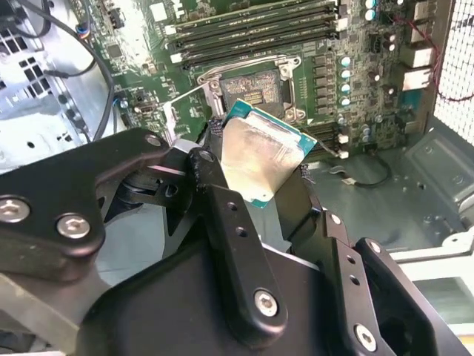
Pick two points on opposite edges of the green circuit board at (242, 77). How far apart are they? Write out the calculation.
Real size ≈ 27.8 cm
Endpoints: (113, 77), (404, 77)
Size in the image = 404 - 113 = 291 px
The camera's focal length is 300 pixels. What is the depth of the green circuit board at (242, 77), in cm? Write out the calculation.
Distance = focal length · real size / size in the image = 300 · 27.8 / 291 = 28.7 cm
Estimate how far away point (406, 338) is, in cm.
8.5
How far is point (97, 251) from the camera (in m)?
0.061
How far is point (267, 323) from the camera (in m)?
0.058
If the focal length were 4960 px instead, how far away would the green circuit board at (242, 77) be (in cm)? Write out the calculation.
Distance = focal length · real size / size in the image = 4960 · 27.8 / 291 = 473.8 cm
